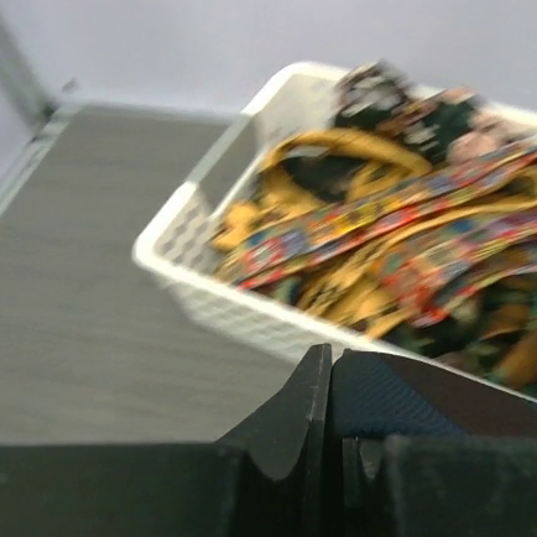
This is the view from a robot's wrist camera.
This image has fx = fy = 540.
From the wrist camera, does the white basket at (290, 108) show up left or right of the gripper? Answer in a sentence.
I'm going with left.
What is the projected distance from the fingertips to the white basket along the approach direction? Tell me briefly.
Around 11.9 in forward.
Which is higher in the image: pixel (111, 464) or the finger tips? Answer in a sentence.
In the image, the finger tips appear higher than pixel (111, 464).
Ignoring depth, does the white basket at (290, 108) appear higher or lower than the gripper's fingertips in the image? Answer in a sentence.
In the image, the white basket at (290, 108) appears higher than the gripper's fingertips.
